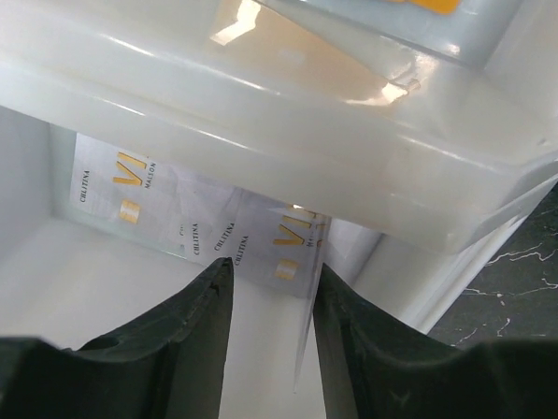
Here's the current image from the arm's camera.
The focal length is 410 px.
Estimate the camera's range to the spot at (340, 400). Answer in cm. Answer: 8.6 cm.
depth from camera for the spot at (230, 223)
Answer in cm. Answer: 17.2 cm.
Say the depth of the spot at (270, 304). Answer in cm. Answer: 18.5 cm.
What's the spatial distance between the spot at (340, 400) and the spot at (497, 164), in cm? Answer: 5.7 cm.
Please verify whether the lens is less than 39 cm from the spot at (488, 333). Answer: Yes.
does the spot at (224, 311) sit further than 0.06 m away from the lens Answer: Yes.
